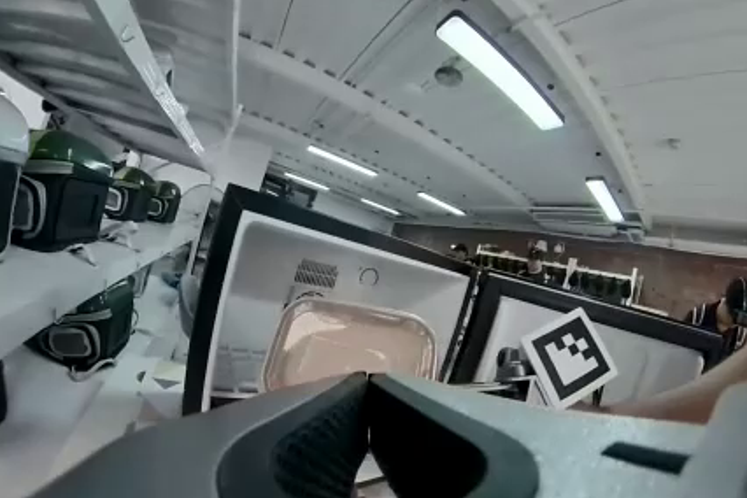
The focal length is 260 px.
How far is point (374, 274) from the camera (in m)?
0.595
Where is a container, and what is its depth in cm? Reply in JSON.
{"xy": [353, 346], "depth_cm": 25.5}
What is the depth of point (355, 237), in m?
0.326
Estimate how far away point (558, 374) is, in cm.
16.0
